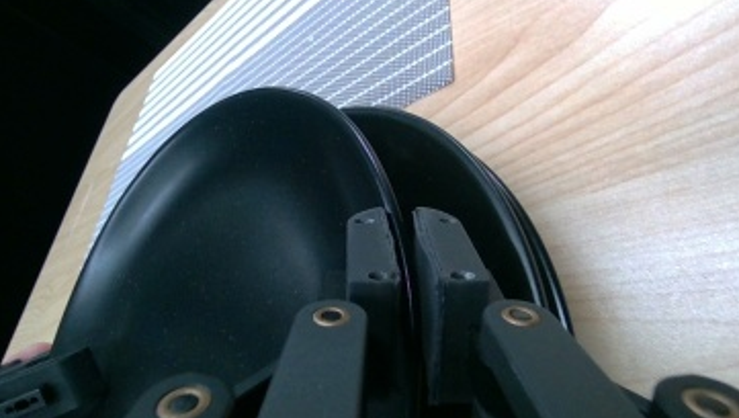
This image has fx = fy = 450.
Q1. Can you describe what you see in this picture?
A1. My black gripper is closed around the rim of a dark plate, with more dark plates next to it and a striped mat on a light wooden table.

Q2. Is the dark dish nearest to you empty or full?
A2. Empty.

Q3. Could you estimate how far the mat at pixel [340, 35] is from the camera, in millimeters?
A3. 289

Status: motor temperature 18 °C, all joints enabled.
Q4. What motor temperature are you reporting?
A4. My motor temperature is 18 °C.

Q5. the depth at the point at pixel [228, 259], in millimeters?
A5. 186

